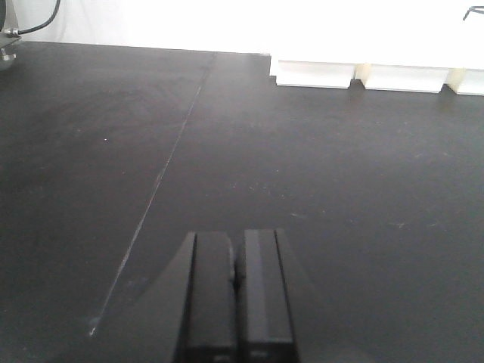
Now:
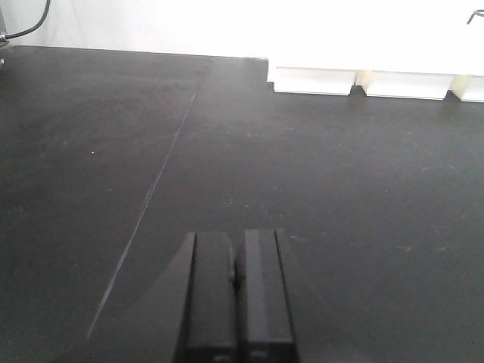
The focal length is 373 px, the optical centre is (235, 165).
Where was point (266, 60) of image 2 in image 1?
[268, 56]
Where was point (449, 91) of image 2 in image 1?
[445, 85]
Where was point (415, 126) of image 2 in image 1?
[411, 117]
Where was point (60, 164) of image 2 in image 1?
[75, 150]
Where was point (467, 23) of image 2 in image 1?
[463, 19]
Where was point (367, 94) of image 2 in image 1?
[366, 87]
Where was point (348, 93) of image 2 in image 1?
[347, 86]
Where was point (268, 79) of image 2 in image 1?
[271, 73]
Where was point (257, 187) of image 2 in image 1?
[260, 171]
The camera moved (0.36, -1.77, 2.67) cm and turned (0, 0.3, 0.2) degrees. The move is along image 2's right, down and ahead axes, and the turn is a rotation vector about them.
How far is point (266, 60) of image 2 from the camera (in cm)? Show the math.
Match in image 1: (268, 56)
Lens distortion: small
Corrected for the turn = (268, 56) rotated by (0, -0.3, -0.2) degrees = (266, 56)
Parallax in y = 56 − 60 = -4 px, too small to triangulate
Depth ≈ 79.6 cm
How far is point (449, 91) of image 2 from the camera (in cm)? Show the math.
Match in image 1: (445, 85)
Lens distortion: small
Corrected for the turn = (445, 85) rotated by (0, -0.3, -0.2) degrees = (442, 85)
Parallax in x = 442 − 449 = -7 px, too small to triangulate
Depth ≈ 66.6 cm
